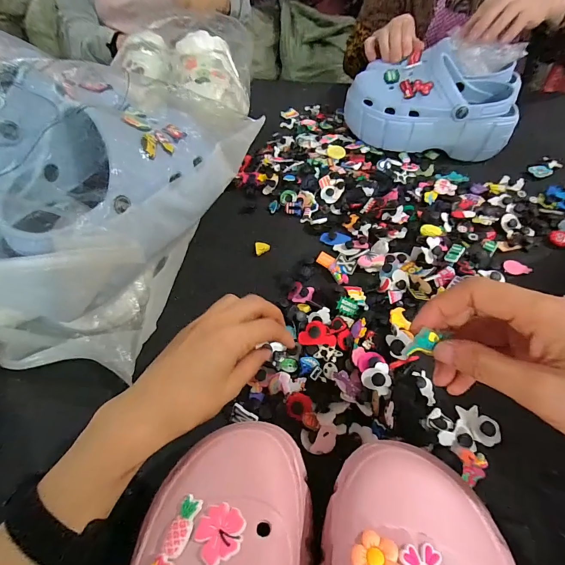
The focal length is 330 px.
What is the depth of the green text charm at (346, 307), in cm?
35.1
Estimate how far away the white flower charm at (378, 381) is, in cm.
29.7
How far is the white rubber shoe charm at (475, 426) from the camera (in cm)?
27.9
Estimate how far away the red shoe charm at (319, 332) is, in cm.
32.6
